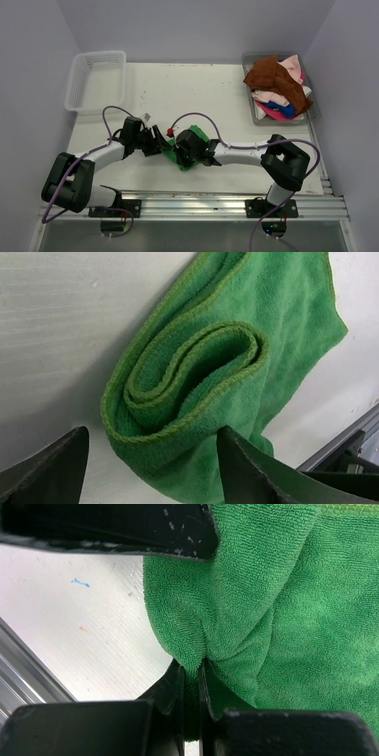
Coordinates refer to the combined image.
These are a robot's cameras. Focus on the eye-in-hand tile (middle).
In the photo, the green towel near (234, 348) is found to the right of the gripper.
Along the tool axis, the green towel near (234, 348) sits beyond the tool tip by 0.032 m.
